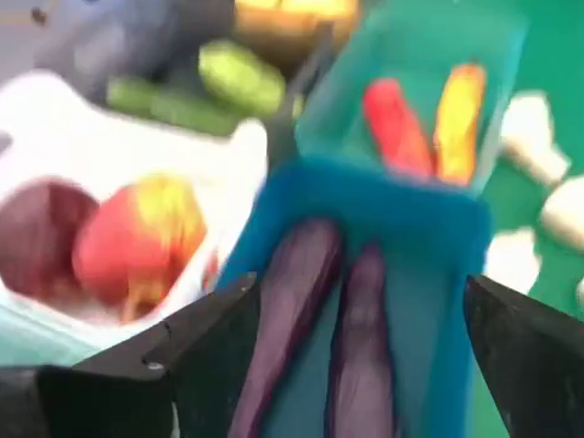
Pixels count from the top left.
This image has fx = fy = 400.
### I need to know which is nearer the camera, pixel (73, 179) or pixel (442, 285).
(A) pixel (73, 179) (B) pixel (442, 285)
(B) pixel (442, 285)

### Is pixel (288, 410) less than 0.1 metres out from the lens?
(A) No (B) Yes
(A) No

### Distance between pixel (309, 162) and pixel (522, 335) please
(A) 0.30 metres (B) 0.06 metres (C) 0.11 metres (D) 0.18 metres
(D) 0.18 metres

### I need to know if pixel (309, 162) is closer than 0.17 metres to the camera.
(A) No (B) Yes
(A) No

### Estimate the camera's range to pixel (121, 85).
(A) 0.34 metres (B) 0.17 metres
(A) 0.34 metres

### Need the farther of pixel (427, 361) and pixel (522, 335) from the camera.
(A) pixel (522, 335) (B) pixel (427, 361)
(B) pixel (427, 361)

